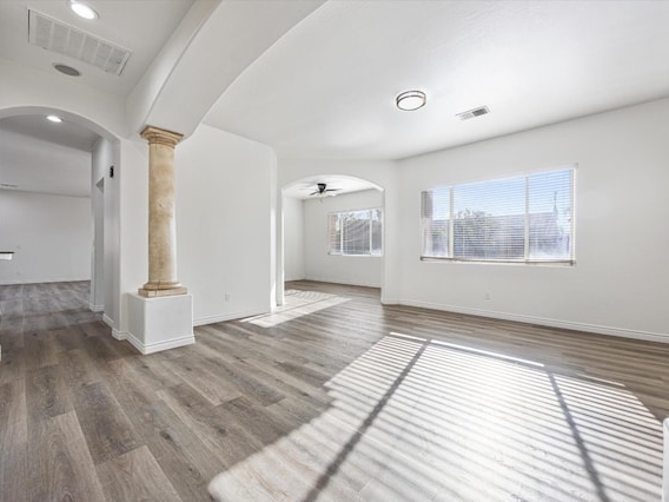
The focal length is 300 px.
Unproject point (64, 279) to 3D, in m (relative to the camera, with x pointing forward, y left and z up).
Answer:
(9.69, 8.56, -0.92)

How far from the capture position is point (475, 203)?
197 inches

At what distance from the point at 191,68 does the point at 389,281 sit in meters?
4.66

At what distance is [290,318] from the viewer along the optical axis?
4694mm

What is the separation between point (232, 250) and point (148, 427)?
2.92 m

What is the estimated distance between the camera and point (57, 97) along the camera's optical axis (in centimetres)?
321

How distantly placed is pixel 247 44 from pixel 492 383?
3262mm

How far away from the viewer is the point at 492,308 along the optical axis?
15.4 ft

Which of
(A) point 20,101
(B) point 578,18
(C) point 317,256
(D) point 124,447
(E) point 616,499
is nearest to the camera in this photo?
(E) point 616,499

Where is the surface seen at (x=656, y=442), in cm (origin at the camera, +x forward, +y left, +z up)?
(168, -188, -112)

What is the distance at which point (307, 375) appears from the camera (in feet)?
8.64

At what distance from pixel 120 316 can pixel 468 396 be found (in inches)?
151

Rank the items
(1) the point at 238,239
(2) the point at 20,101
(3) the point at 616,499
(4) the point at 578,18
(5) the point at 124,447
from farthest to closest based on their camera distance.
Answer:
(1) the point at 238,239
(2) the point at 20,101
(4) the point at 578,18
(5) the point at 124,447
(3) the point at 616,499

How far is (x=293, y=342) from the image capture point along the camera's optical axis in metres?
3.53

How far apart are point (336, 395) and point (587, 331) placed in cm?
372

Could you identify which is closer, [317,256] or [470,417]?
[470,417]

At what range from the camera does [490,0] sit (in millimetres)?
2057

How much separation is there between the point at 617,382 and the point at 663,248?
2137 mm

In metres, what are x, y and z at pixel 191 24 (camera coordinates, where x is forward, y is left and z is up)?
(2.23, 1.05, 1.68)

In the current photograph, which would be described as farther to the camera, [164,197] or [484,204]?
[484,204]

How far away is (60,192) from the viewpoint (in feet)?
30.1

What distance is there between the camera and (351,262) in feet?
29.4

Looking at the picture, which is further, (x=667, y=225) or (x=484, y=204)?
(x=484, y=204)
